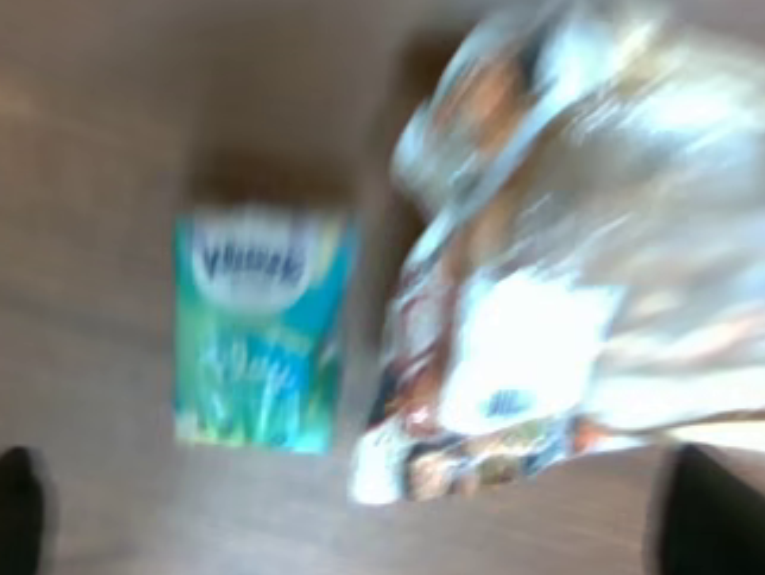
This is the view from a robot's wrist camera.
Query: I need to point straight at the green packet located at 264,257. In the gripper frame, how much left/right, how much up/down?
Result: 1.3 centimetres left and 3.5 centimetres down
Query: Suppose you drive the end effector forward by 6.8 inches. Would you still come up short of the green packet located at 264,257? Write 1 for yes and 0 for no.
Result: 0
